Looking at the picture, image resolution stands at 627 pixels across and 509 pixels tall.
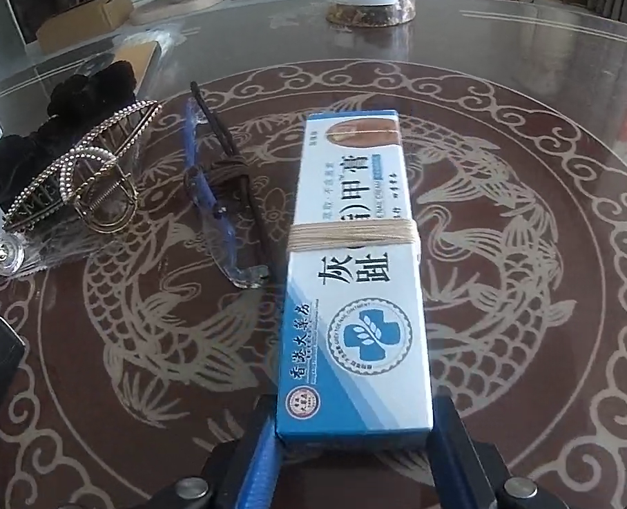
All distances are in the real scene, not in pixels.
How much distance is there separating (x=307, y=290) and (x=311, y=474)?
2.12 inches

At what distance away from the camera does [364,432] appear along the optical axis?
9.4 centimetres

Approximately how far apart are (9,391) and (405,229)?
0.17 m

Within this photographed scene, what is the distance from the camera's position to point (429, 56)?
0.886 feet

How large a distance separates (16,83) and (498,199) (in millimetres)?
552

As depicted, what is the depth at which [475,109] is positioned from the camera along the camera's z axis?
0.22 metres

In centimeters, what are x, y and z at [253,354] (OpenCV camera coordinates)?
(-2.0, 3.3, 13.8)

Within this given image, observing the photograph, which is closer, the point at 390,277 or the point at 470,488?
the point at 470,488

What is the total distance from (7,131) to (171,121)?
20.7 cm

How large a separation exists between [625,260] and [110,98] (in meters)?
0.25

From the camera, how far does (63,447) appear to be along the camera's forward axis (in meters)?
0.12

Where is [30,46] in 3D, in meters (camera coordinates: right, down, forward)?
(-2.128, -1.596, 2.374)

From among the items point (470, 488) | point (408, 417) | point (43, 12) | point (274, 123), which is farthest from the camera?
point (43, 12)

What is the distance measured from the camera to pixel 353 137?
167 millimetres

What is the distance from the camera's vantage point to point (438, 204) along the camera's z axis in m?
0.17

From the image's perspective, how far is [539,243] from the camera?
0.15 metres

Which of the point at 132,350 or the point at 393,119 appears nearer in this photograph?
the point at 132,350

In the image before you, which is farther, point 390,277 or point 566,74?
point 566,74

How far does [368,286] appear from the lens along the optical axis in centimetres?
12.0

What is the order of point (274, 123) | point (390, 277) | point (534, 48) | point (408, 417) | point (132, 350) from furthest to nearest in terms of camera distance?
1. point (534, 48)
2. point (274, 123)
3. point (132, 350)
4. point (390, 277)
5. point (408, 417)

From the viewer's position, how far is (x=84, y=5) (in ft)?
6.51

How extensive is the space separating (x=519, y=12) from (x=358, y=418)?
0.42 m

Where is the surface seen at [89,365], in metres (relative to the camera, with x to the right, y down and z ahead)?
(-0.087, 0.040, 0.143)
